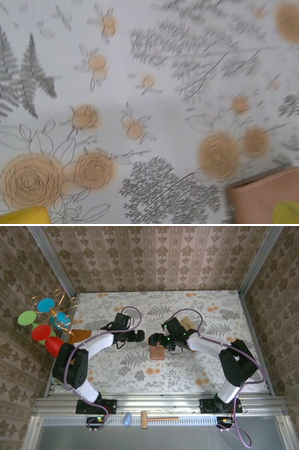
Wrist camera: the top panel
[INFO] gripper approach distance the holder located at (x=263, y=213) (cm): 6.9
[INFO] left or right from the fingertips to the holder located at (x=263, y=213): right
